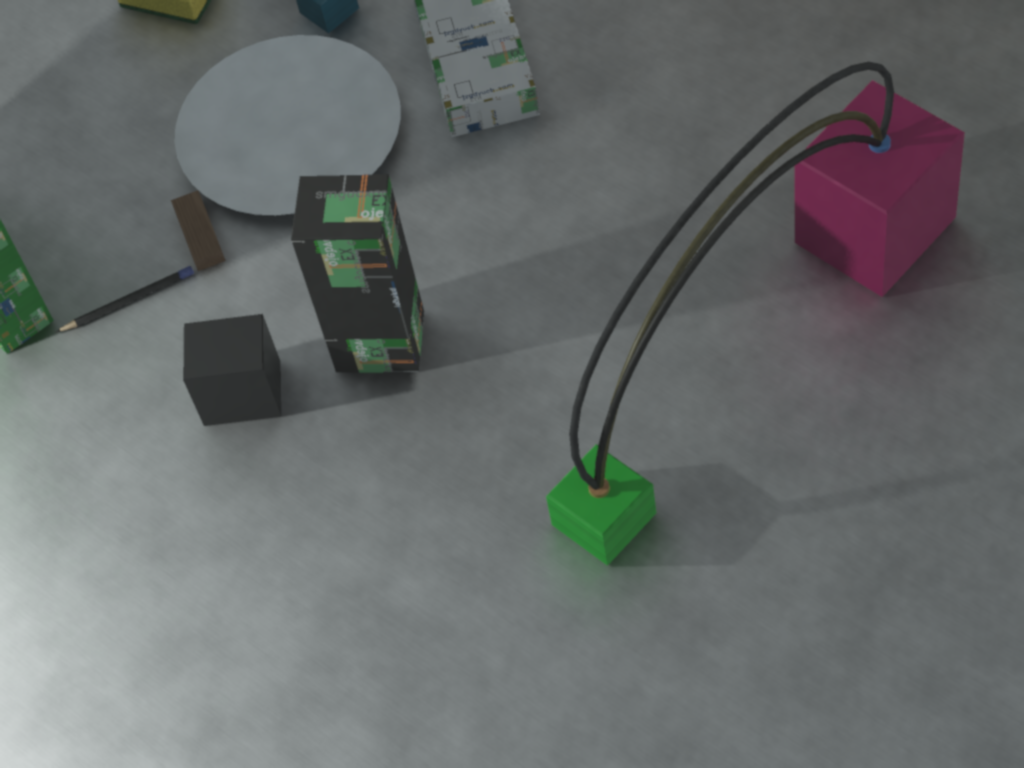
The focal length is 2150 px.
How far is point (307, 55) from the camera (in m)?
2.06
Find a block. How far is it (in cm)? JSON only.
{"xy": [198, 230], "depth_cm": 196.1}
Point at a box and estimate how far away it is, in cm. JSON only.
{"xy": [359, 272], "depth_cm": 174.7}
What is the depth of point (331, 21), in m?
2.08
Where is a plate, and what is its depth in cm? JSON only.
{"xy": [285, 121], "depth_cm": 203.4}
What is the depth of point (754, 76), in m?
2.00
